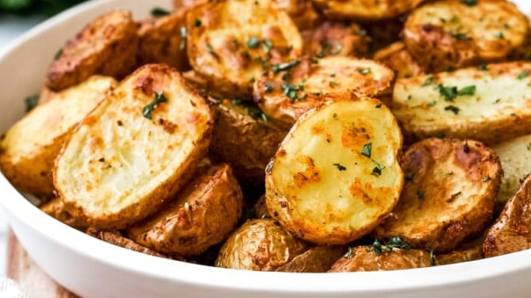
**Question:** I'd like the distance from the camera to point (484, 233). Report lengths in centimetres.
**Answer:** About 54.1 cm from the camera.

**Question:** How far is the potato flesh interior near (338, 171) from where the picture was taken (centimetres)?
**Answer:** The camera is 52.9 cm from the potato flesh interior near (338, 171).

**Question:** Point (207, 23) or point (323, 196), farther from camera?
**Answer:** Point (207, 23) is the farther one.

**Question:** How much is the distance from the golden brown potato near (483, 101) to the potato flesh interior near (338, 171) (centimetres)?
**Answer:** approx 7.2 cm

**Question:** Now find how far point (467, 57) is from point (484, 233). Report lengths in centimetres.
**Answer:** That's roughly 8.4 cm.

